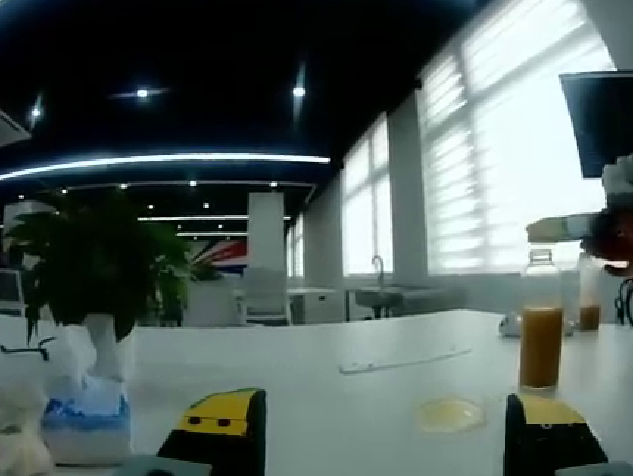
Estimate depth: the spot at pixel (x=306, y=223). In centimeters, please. 607.5 cm
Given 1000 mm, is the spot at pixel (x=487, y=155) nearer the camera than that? no
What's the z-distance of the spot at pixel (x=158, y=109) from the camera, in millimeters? 3097 mm
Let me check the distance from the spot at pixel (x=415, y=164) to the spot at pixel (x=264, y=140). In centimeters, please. 230.0 cm
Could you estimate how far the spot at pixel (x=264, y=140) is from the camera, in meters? 4.102 m
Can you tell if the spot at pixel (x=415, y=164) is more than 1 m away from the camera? yes
